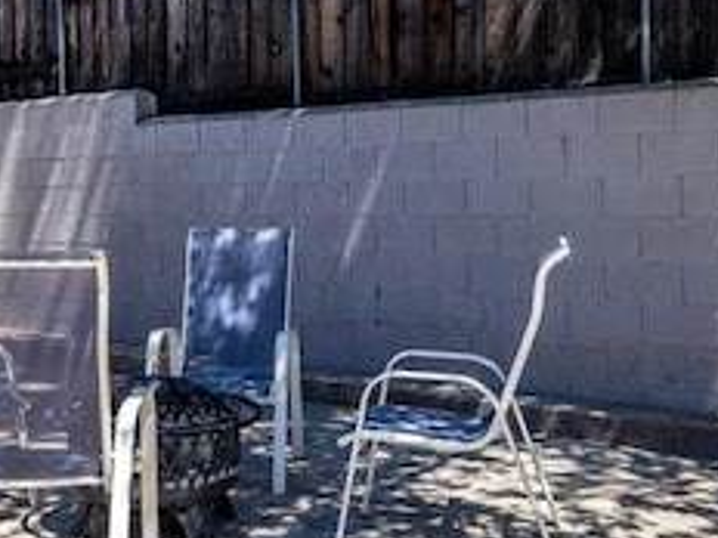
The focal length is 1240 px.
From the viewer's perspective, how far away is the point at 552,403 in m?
5.95

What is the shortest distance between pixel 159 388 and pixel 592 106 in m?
2.84

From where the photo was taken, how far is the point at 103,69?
798cm

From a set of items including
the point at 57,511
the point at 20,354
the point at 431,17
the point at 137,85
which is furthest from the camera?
the point at 137,85

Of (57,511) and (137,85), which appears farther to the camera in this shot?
(137,85)

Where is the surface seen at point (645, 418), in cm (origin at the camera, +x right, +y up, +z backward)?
(126, -66, -559)

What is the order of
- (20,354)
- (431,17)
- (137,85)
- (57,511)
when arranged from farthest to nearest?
(137,85) > (431,17) > (57,511) > (20,354)

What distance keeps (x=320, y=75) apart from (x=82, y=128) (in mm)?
1902

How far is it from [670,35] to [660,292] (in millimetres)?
1174

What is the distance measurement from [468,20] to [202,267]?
201cm

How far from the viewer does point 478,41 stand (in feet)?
20.8

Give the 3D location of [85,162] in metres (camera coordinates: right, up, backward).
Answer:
(-1.78, 0.70, -7.94)

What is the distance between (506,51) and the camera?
6244 mm

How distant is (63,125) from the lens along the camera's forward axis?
8.07 metres

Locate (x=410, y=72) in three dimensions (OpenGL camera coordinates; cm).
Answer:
(27, 105, -659)

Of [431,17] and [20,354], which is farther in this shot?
[431,17]

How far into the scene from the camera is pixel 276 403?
185 inches

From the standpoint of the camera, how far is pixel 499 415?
382 cm

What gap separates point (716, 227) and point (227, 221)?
2873 mm

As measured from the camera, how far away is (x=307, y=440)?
5.66m

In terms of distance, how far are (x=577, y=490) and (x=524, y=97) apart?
209 centimetres

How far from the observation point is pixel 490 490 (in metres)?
4.85
